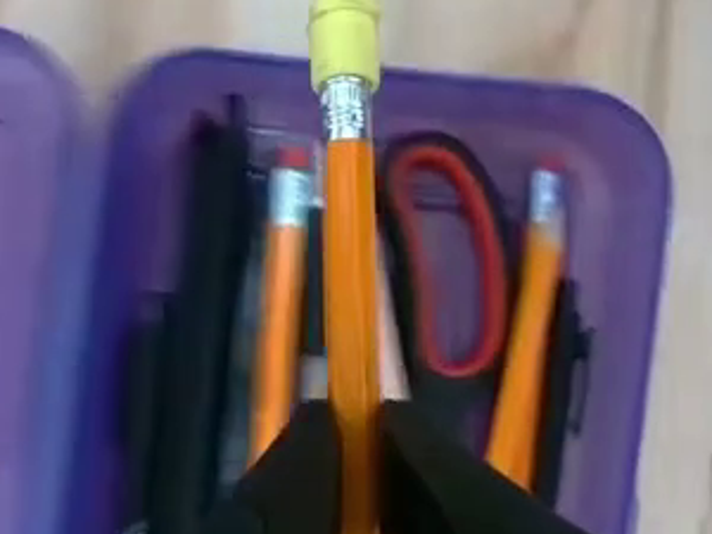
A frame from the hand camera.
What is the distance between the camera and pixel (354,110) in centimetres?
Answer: The camera is 10.3 cm from pixel (354,110).
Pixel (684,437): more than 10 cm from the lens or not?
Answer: Yes.
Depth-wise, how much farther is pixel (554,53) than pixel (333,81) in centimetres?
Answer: Around 11.8 cm, I think.
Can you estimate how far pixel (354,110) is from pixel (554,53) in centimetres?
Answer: My estimate is 13.6 cm.
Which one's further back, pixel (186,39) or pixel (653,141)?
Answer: I think pixel (186,39).
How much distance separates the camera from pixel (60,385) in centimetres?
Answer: It's roughly 20.0 cm from the lens.
